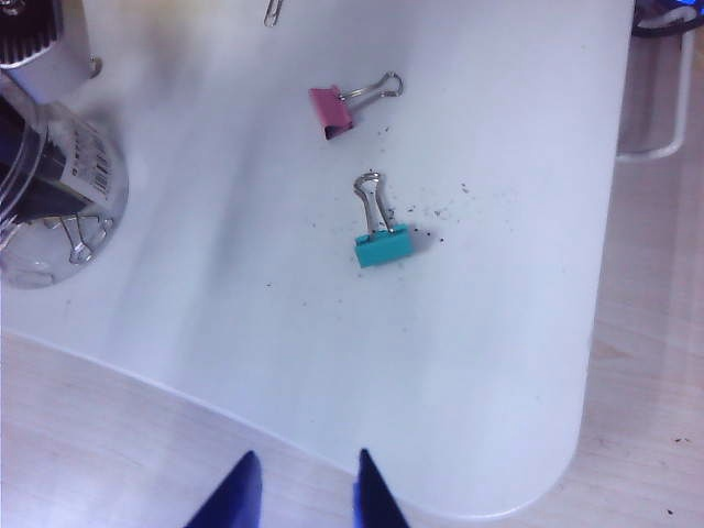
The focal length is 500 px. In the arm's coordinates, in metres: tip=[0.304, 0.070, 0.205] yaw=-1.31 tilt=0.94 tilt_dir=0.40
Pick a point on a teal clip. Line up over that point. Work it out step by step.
Teal clip: pixel (387, 244)
Spot straight below the gripper: (397, 459)
Gap right in the image ≈ 0.000 m
Gap up in the image ≈ 0.091 m
Image right, in the arm's axes = (cos(yaw), sin(yaw)) = (cos(-1.31), sin(-1.31)) = (0.258, -0.966)
Image up, in the arm's axes = (-sin(yaw), cos(yaw)) = (0.966, 0.258)
Move = gap right × image right + gap up × image up = 0.000 × (0.258, -0.966) + 0.091 × (0.966, 0.258) = (0.088, 0.023) m
Goal = tip + move = (0.304, 0.070) + (0.088, 0.023) = (0.392, 0.093) m
Distance to move = √(0.088² + 0.023²) = 0.091 m
Lined up to begin with (within 0.02 m)? 0.091 ≥ 0.02, so no
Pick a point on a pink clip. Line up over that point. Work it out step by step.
Pink clip: pixel (328, 101)
Spot straight below the gripper: (397, 459)
Gap right in the image ≈ -0.031 m
Gap up in the image ≈ 0.174 m
Image right, in the arm's axes = (cos(yaw), sin(yaw)) = (cos(-1.31), sin(-1.31)) = (0.258, -0.966)
Image up, in the arm's axes = (-sin(yaw), cos(yaw)) = (0.966, 0.258)
Move = gap right × image right + gap up × image up = -0.031 × (0.258, -0.966) + 0.174 × (0.966, 0.258) = (0.160, 0.075) m
Goal = tip + move = (0.304, 0.070) + (0.160, 0.075) = (0.464, 0.145) m
Distance to move = √(0.160² + 0.075²) = 0.177 m
Lined up to begin with (within 0.02 m)? 0.177 ≥ 0.02, so no
